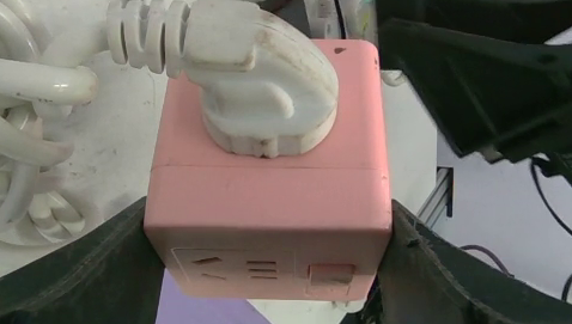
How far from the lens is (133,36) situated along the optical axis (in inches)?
4.14

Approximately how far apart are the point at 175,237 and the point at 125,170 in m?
0.14

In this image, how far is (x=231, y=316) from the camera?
0.35 metres

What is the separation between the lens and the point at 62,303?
0.08 meters

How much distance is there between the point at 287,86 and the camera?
0.366ft

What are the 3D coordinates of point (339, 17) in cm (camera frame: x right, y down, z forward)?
(3.9, -10.5, 37.3)

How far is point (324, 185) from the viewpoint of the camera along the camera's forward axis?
122 millimetres

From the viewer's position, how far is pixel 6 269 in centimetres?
20.8

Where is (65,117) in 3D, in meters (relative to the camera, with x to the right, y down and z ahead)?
(-0.095, -0.019, 0.222)

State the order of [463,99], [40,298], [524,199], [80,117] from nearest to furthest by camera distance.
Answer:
[40,298] < [80,117] < [463,99] < [524,199]

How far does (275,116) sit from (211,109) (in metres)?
0.01

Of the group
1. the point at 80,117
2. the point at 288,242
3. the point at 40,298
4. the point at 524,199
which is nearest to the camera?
the point at 40,298

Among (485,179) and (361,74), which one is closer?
(361,74)

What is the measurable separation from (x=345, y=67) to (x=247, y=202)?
0.04 meters

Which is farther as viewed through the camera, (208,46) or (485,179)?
(485,179)

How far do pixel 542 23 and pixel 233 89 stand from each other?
235 mm

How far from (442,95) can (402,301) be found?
0.17 meters

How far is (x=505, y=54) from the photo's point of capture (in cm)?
23.8

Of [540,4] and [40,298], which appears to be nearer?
[40,298]

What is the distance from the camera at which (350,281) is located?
5.89 inches

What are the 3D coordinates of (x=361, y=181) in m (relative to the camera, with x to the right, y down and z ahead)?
(0.018, 0.005, 0.123)

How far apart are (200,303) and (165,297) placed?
0.112 feet

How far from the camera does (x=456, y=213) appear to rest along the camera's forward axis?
0.90 m
